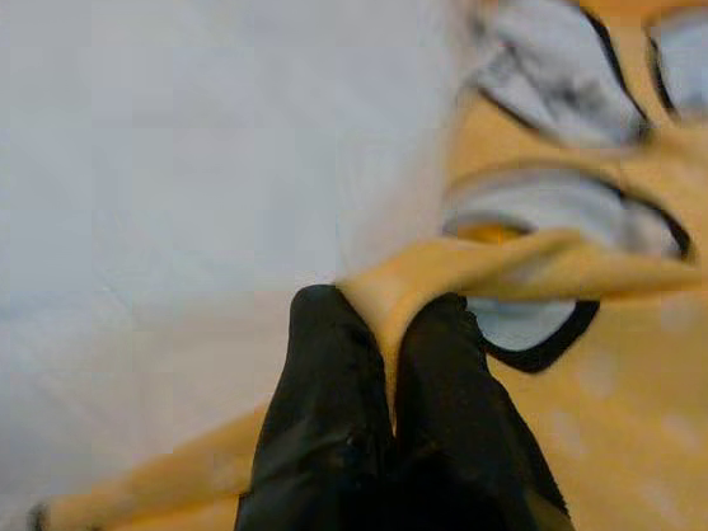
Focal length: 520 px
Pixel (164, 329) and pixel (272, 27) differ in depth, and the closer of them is pixel (164, 329).
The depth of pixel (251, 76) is 28.3 centimetres.
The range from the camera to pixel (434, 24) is 33.2 centimetres.
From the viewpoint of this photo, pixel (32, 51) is 26.7 centimetres away.
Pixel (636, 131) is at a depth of 25.7 centimetres.
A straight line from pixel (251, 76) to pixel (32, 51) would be 11.5 centimetres long.
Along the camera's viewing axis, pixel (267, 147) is 25.8 centimetres out.
